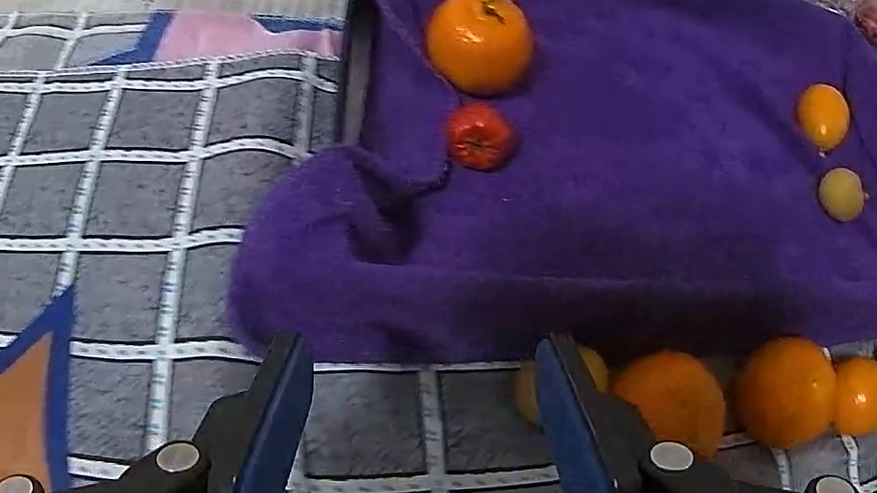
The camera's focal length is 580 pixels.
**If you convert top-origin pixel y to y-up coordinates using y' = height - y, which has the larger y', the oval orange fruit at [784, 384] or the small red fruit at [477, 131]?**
The small red fruit

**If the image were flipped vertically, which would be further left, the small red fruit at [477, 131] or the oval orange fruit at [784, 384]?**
The small red fruit

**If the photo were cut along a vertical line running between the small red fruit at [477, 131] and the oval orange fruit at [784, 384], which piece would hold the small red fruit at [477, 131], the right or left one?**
Left

